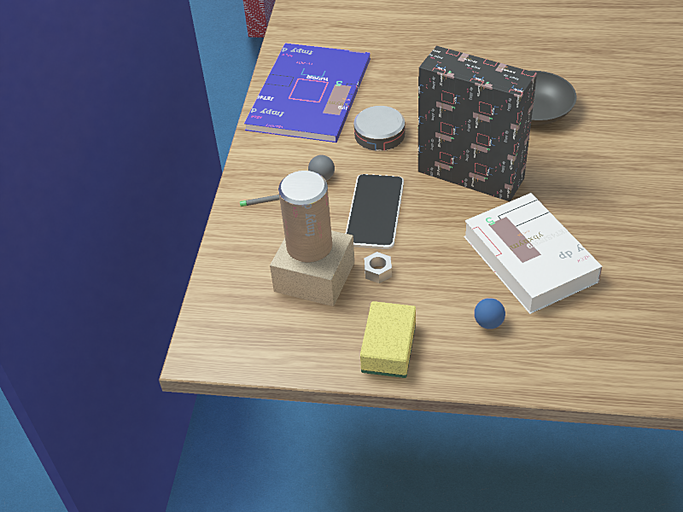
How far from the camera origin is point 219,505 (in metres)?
2.109

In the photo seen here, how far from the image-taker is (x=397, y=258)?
4.677 feet

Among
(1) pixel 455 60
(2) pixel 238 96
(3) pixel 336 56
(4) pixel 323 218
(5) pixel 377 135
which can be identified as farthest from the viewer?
(2) pixel 238 96

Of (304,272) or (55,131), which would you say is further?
(55,131)

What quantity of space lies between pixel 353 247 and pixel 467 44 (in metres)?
0.584

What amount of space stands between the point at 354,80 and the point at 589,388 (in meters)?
0.726

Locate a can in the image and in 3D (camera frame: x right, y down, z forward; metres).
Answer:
(306, 216), at (-0.047, -0.053, 1.276)

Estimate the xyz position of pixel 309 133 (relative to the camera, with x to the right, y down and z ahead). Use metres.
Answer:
(-0.054, -0.207, 1.614)

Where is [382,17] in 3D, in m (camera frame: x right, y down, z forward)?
(0.079, -0.463, 1.856)

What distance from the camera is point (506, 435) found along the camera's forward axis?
2191 mm

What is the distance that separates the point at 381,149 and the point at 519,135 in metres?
0.264

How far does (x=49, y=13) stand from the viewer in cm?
138.7

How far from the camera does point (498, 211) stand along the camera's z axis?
1432mm

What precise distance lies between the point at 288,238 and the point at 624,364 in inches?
19.02

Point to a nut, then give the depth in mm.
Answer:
(377, 262), 1411 mm

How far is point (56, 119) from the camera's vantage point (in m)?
1.433

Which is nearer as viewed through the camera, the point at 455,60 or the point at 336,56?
the point at 455,60

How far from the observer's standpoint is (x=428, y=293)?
1.375 m

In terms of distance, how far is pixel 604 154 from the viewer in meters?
1.557
